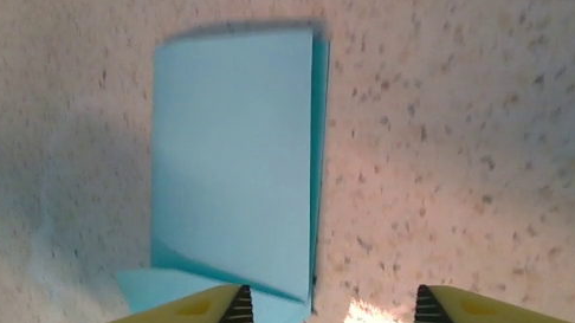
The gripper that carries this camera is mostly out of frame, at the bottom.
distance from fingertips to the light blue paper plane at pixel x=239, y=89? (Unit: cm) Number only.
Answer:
11.9
